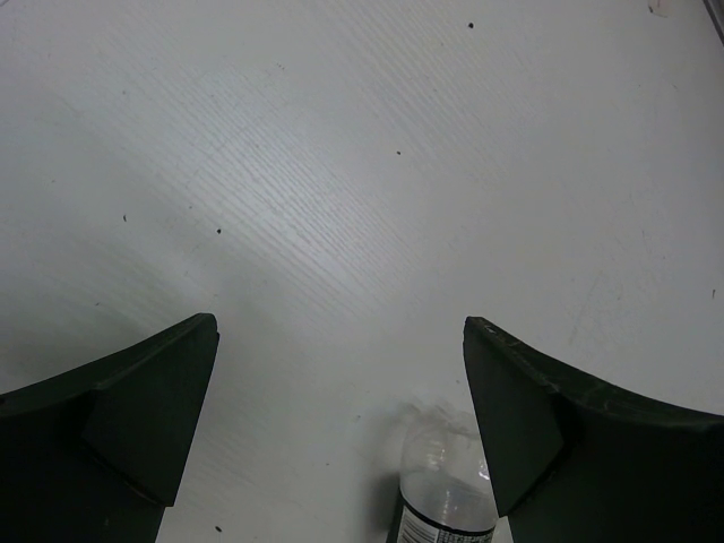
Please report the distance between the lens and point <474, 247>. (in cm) 29.2 centimeters
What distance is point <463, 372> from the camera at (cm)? 29.5 centimeters
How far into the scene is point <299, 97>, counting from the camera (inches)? 9.3 inches
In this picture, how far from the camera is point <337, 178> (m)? 0.249 meters
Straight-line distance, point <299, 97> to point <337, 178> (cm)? 4.7 centimeters
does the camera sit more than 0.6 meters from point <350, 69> no
